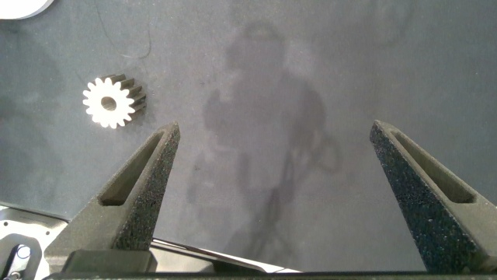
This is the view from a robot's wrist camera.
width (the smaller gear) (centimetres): 5.7
